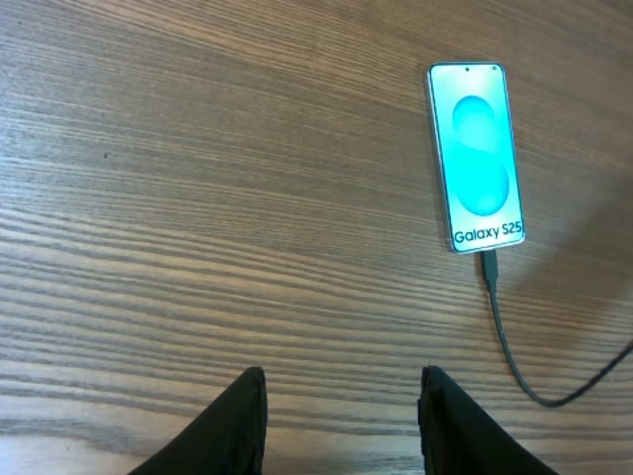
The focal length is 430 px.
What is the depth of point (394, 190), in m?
0.317
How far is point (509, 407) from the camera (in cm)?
35.1
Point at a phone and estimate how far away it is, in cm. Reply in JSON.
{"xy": [466, 85], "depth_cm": 33.0}
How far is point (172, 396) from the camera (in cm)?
26.3
